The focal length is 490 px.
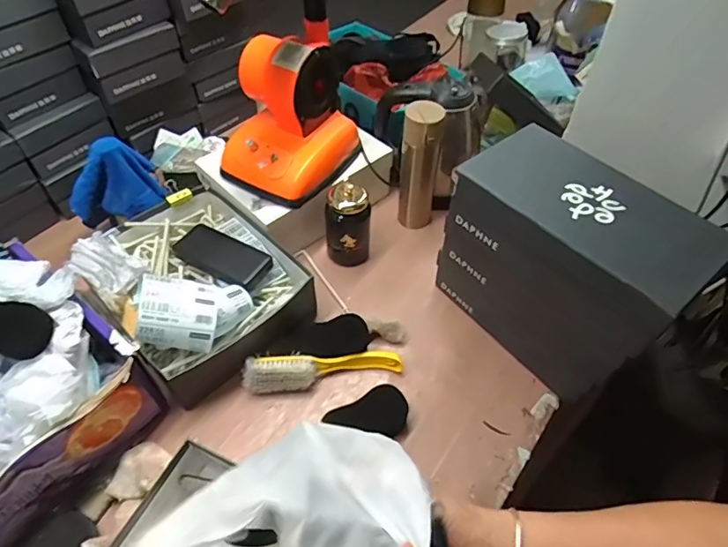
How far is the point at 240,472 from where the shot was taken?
1.517 feet

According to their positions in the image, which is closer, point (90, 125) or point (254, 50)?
point (254, 50)

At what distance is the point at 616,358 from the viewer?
56.3 cm

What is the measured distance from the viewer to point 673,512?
0.364 metres

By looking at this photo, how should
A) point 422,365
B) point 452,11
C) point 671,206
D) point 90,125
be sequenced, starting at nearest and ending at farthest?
point 671,206 → point 422,365 → point 90,125 → point 452,11

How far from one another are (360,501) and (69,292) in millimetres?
481

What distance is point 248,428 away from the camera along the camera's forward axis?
28.65 inches

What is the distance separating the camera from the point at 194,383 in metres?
0.709

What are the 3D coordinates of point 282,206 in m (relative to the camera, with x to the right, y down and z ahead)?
(-0.136, -0.111, 0.818)

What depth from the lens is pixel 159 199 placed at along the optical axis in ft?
2.815

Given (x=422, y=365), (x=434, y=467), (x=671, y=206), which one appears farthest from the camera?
(x=422, y=365)

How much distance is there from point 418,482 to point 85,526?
1.563 ft

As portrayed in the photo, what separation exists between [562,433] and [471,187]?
749 millimetres

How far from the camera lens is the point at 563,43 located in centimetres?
113.0

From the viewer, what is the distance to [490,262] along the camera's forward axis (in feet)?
2.221

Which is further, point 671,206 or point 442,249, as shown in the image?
point 442,249

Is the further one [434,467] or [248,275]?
[248,275]

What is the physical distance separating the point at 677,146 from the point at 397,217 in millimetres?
492

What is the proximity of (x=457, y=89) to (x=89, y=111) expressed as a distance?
0.675m

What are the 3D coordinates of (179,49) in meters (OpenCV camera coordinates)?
(-0.340, -0.412, 0.906)

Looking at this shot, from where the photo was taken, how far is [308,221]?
908 millimetres

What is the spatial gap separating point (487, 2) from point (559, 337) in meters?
0.841

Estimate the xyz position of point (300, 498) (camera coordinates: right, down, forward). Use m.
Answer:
(-0.042, 0.151, 0.330)
